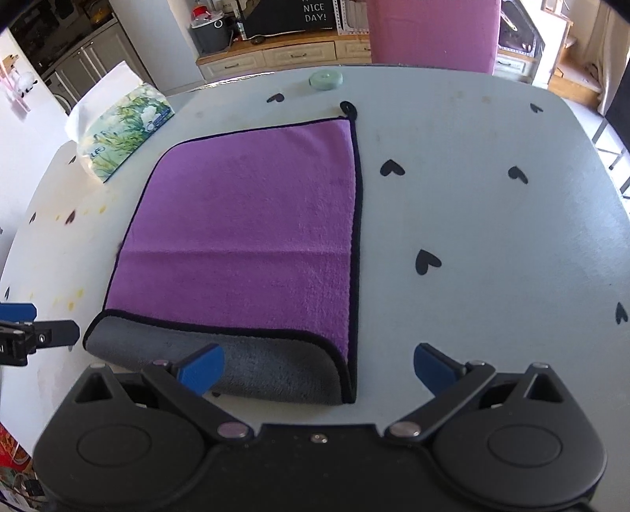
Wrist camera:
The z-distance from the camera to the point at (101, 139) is 33 centimeters.
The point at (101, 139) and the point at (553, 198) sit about 64 centimeters from each other.
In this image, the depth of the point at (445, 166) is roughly 29 centimeters.
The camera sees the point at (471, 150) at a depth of 30 centimeters.
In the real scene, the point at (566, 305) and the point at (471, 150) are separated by 21 centimeters, point to point.
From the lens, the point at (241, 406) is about 22 centimeters away.
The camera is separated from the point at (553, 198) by 26 centimeters.
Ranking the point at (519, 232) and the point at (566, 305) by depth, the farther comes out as the point at (519, 232).
